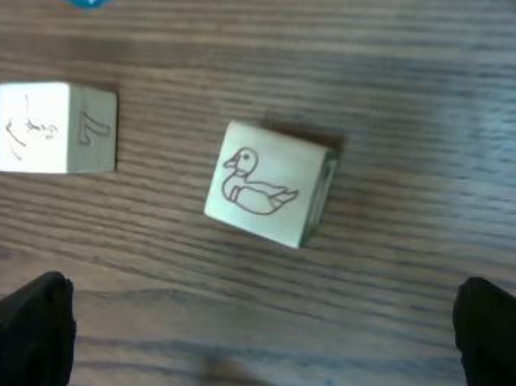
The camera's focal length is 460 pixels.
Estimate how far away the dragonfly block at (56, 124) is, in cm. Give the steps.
Physical span: about 3.0 cm
Edge pixels: (56, 82), (56, 173)
Span in pixels = 173 - 82 = 91 px
Distance from the camera = focal length * physical span / span in pixels = 460 * 3.0 / 91 = 15.2 cm
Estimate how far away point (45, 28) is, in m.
0.194
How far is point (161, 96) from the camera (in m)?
0.177
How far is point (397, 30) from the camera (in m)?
0.154
